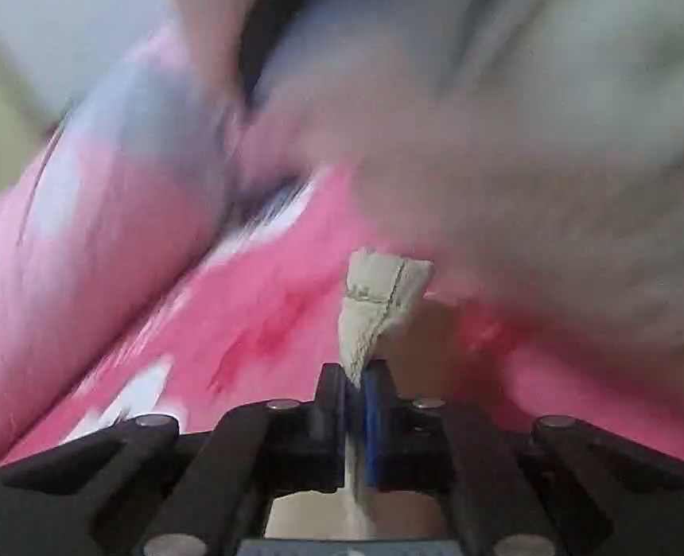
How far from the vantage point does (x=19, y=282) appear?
64.2cm

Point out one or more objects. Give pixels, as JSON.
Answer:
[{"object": "stitched khaki hem", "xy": [383, 293]}, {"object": "blurred grey-beige mass", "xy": [618, 103]}]

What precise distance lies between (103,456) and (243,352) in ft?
1.29

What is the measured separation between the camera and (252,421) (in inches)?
3.68

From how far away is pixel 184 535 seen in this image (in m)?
0.06

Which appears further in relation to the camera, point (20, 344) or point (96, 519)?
point (20, 344)

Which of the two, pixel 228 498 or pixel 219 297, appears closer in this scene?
pixel 228 498

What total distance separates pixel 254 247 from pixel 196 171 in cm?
15.6

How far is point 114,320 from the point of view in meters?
0.70

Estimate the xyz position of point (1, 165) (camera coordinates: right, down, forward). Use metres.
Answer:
(-1.291, -0.403, 1.961)

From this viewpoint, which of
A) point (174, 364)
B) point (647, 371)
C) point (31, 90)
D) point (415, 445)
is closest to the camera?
point (415, 445)

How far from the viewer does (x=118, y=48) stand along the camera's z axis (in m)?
2.25

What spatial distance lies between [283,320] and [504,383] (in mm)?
244

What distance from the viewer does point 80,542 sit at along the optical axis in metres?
0.06

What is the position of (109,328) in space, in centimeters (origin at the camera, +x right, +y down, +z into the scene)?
(-28.7, 6.5, 69.7)

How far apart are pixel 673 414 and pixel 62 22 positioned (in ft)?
8.58

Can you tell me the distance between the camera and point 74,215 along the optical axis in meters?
0.66

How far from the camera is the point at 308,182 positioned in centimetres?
72.3
